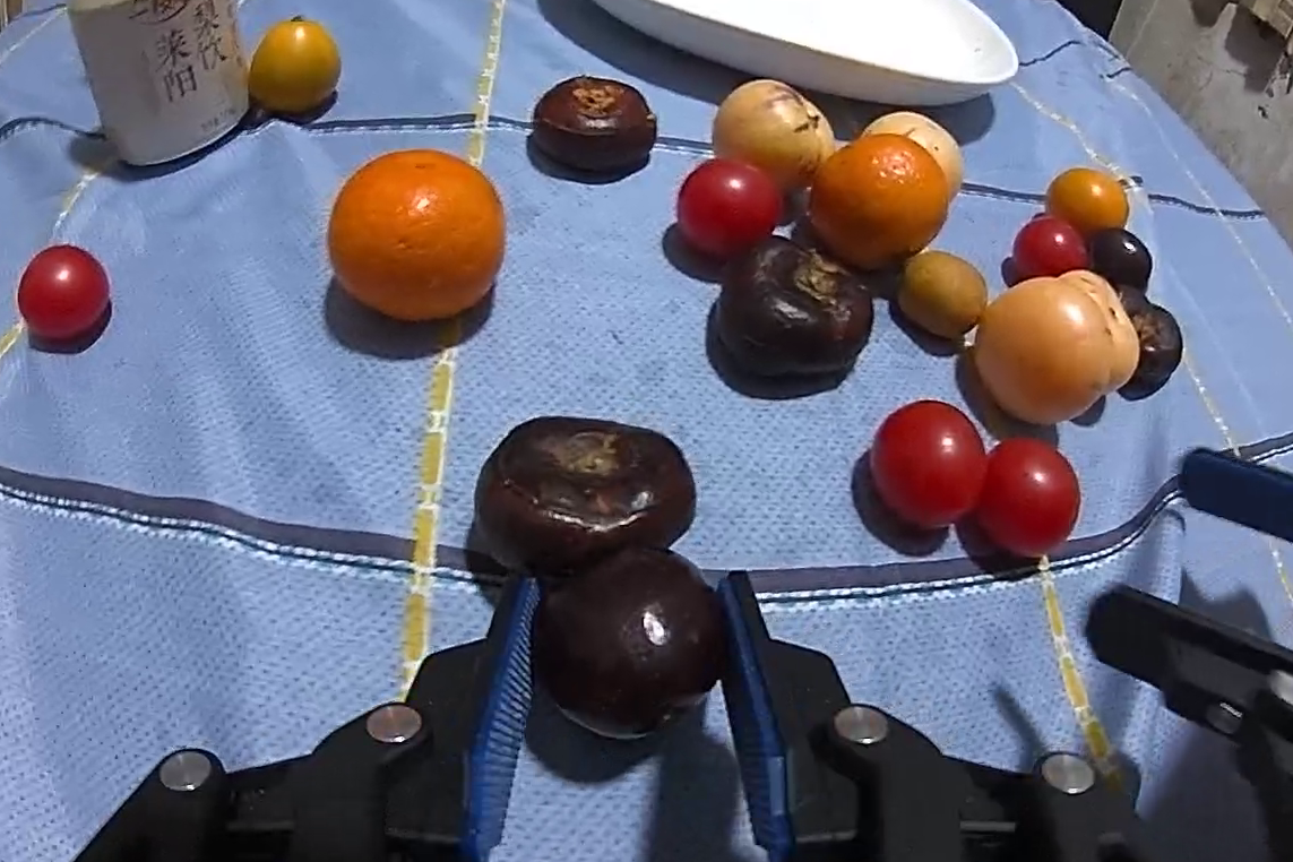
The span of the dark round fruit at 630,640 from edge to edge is 3.3 cm.
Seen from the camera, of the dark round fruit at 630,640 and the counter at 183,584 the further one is the counter.
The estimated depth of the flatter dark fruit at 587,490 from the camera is 12.8 cm.
